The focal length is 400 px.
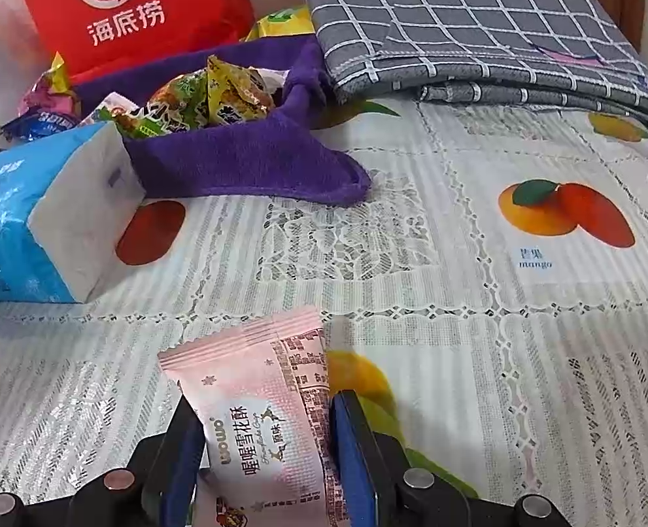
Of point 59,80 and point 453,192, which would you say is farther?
point 59,80

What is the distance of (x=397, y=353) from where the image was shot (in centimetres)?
13.7

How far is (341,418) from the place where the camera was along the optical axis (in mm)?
104

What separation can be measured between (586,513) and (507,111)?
0.272 meters

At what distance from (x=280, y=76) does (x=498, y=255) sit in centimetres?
23.0

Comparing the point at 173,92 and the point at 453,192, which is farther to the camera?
the point at 173,92

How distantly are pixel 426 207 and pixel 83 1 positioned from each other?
0.405 meters

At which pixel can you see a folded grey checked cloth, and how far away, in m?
[478, 27], 0.312 m

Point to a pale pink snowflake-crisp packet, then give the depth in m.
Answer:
[269,445], 0.101 m

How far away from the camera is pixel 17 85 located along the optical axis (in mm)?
351

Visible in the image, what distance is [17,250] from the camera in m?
0.144

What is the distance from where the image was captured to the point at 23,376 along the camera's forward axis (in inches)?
5.49

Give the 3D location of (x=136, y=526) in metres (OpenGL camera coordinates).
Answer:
(-0.035, -0.051, -0.060)

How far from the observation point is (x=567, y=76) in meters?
0.258

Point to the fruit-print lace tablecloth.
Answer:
[556, 314]

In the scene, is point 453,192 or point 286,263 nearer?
point 286,263

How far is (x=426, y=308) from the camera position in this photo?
5.88 inches

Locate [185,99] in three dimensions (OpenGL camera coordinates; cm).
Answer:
(-8.4, 10.6, -22.9)

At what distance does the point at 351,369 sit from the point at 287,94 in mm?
188

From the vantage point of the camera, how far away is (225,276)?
6.82 inches
